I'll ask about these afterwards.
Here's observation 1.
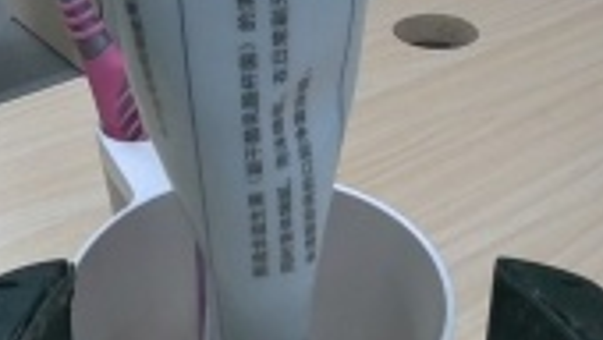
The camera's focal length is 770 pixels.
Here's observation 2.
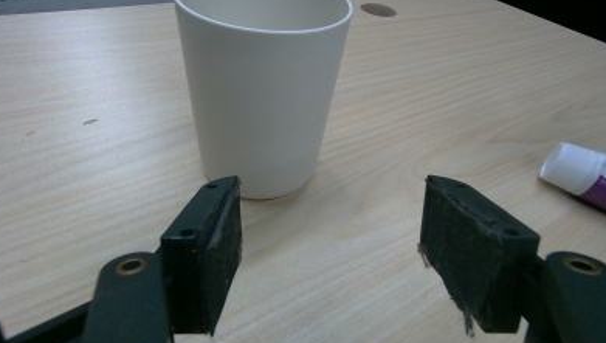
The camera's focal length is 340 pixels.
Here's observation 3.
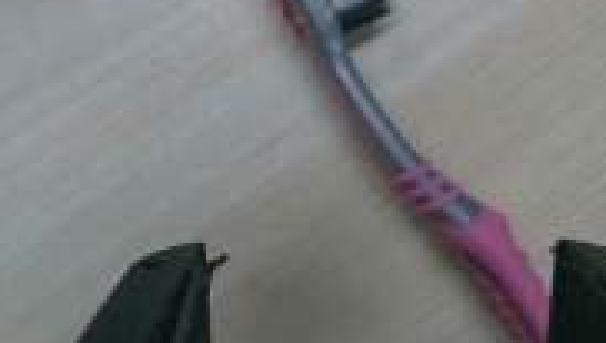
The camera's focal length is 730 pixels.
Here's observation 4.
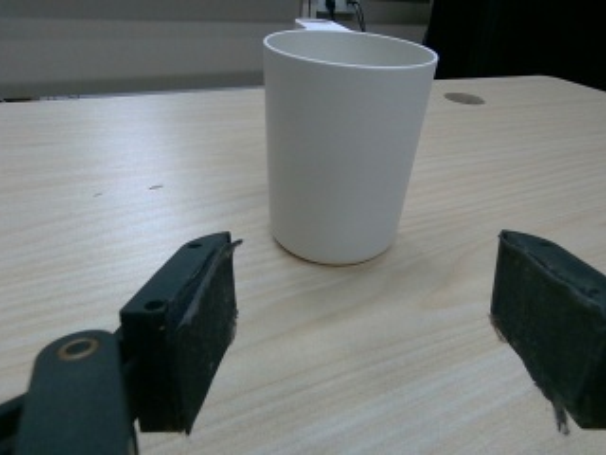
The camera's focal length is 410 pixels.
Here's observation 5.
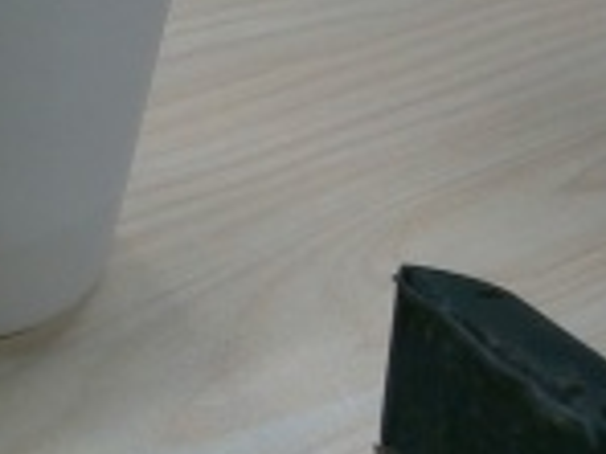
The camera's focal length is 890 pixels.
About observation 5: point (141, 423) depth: 17.7 cm
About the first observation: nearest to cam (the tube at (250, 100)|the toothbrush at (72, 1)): the tube
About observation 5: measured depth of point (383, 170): 26.9 cm
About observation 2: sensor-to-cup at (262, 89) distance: 13.4 cm
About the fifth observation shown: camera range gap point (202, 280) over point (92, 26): 7.8 cm
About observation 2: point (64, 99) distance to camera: 23.8 cm
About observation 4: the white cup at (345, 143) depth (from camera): 16.4 cm
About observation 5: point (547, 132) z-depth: 30.7 cm
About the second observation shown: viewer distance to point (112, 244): 16.0 cm
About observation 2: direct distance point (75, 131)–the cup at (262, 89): 15.4 cm
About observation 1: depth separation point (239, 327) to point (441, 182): 22.2 cm
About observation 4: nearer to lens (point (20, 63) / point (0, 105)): point (0, 105)
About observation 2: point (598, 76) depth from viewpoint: 36.7 cm
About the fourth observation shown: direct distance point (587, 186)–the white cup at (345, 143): 23.7 cm
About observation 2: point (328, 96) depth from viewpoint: 15.8 cm
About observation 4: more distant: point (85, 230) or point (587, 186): point (587, 186)
